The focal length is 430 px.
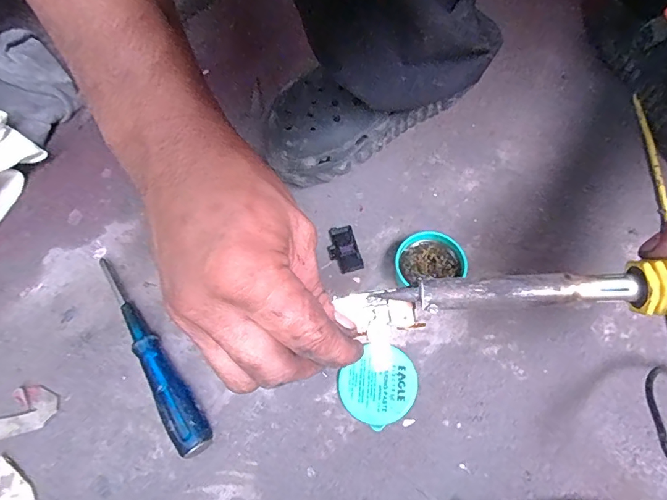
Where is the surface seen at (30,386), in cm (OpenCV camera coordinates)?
(-25.2, 11.4, 37.5)

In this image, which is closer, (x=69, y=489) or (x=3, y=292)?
(x=69, y=489)

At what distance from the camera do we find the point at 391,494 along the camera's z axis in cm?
31.9

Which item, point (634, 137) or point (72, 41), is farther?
point (634, 137)

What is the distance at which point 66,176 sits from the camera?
46.4 cm

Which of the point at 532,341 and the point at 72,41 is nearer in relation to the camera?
the point at 72,41

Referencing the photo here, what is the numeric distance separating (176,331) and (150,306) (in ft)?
0.116

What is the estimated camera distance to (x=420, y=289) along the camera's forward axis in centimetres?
22.3

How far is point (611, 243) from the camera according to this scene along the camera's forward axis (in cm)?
38.4

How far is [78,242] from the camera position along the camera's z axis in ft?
1.414

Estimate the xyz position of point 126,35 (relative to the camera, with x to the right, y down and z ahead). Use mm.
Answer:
(-87, -90, 186)

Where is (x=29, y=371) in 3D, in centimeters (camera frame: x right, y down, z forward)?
(-25.7, 10.3, 38.2)

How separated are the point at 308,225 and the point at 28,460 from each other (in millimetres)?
325

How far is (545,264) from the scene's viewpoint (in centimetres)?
38.0

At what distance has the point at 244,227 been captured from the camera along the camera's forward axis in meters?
0.175

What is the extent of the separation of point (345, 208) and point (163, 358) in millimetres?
210

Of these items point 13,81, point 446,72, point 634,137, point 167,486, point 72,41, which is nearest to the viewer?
point 72,41

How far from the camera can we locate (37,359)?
38.6 cm

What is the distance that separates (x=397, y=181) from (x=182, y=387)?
273 mm

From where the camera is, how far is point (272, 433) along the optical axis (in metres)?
0.344

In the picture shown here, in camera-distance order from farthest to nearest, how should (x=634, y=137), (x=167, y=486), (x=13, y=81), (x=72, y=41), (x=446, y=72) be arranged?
(x=13, y=81) → (x=634, y=137) → (x=446, y=72) → (x=167, y=486) → (x=72, y=41)

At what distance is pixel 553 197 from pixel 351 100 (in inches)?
8.75

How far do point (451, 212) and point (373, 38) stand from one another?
17.4 centimetres
